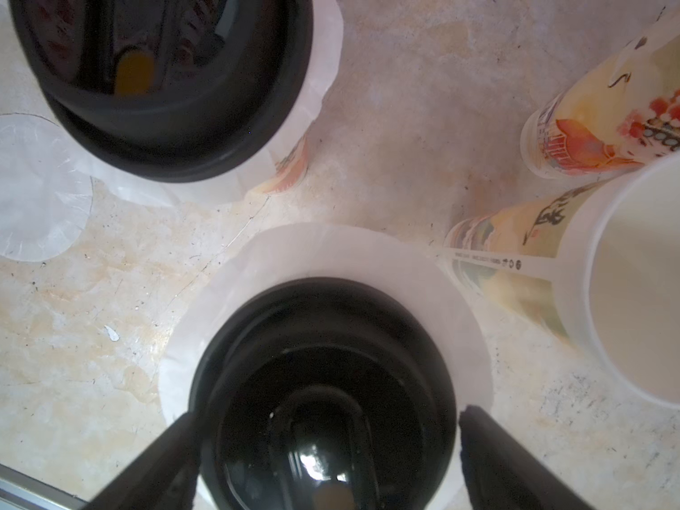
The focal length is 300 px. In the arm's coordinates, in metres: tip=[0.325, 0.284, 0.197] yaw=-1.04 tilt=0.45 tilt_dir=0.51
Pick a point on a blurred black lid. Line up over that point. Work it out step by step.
Blurred black lid: pixel (323, 396)
Spot straight below the gripper: (330, 436)
Gap right in the picture ≈ -0.003 m
Gap up in the picture ≈ 0.015 m
Picture right, in the arm's axes = (cos(yaw), sin(yaw)) = (cos(-1.04), sin(-1.04)) = (0.506, -0.862)
Picture up, in the arm's axes = (-sin(yaw), cos(yaw)) = (0.862, 0.506)
Move = gap right * picture right + gap up * picture up = -0.003 * (0.506, -0.862) + 0.015 * (0.862, 0.506) = (0.011, 0.010) m
Target = tip + move = (0.325, 0.284) + (0.011, 0.010) = (0.336, 0.294) m
Distance to move = sqrt(0.011^2 + 0.010^2) = 0.015 m
Lined up before moving (within 0.02 m)? 0.015 < 0.02, so yes
